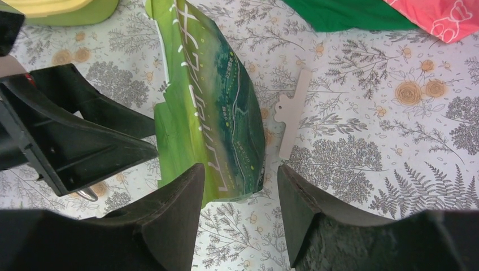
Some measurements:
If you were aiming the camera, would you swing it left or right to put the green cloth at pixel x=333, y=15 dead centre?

Right

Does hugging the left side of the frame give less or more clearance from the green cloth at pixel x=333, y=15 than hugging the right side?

More

